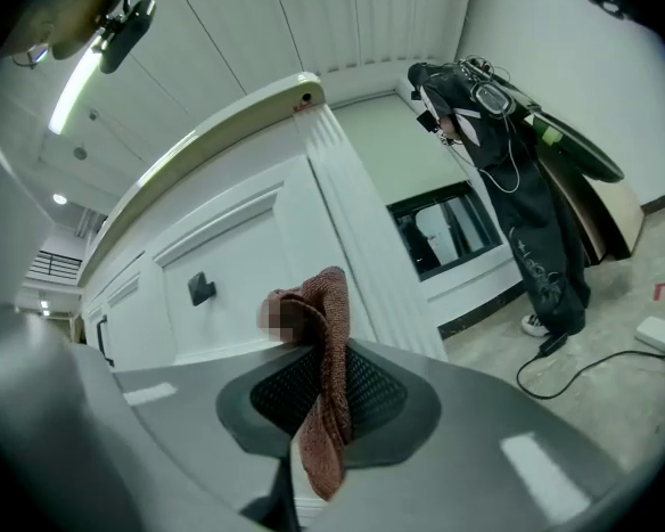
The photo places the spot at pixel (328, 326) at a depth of 4 inches.
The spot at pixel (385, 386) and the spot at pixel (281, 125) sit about 11 inches from each other.
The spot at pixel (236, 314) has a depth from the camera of 6 inches.
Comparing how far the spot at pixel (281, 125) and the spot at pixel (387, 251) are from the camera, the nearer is the spot at pixel (387, 251).
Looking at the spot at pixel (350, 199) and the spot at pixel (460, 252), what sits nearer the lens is the spot at pixel (350, 199).
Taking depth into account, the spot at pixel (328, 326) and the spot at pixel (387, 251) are 3 inches apart.
